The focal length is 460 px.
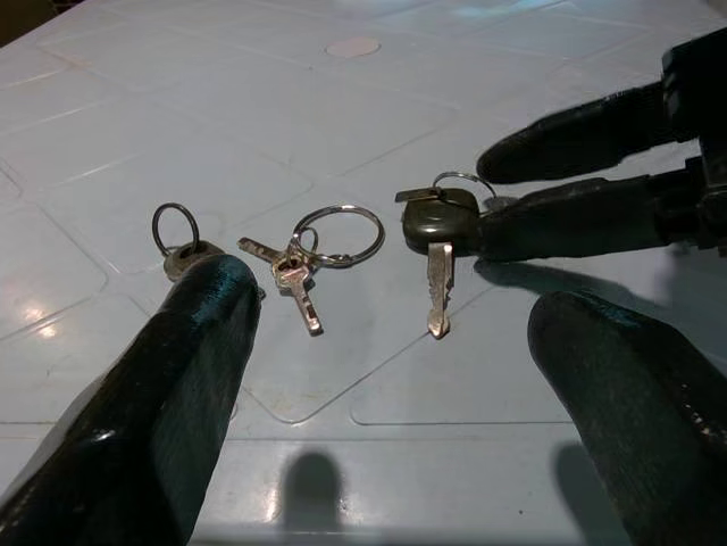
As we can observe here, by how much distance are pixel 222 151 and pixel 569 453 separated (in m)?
0.253

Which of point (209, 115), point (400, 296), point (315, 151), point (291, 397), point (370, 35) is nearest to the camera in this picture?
point (291, 397)

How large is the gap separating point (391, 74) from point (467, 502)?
31.7 centimetres

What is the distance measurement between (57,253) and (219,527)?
0.172 meters

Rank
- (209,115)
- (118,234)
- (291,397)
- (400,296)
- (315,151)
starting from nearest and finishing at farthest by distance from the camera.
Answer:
(291,397)
(400,296)
(118,234)
(315,151)
(209,115)

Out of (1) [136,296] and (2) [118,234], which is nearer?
(1) [136,296]

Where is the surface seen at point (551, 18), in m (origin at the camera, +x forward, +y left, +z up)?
(0.431, -0.174, 0.230)

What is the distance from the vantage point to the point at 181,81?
395 mm

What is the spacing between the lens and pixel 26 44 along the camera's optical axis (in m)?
0.527

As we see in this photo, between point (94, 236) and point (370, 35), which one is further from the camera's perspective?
point (370, 35)

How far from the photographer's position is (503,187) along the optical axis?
23.5cm

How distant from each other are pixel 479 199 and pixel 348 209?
66 mm

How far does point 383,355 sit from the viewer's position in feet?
0.548

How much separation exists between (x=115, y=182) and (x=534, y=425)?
0.263 m

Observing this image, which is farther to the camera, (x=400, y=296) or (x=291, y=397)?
(x=400, y=296)

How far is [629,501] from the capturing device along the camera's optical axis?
2.87 inches

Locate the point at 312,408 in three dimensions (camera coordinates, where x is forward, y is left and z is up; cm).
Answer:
(15.4, 1.8, -4.8)

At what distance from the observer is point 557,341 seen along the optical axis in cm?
9.4

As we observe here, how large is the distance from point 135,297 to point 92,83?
308 millimetres

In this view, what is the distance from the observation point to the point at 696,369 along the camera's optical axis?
66 millimetres

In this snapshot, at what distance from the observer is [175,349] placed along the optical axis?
66 mm

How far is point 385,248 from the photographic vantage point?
20.9 centimetres

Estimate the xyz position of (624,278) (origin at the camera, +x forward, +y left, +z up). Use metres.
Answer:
(0.181, -0.102, -0.005)
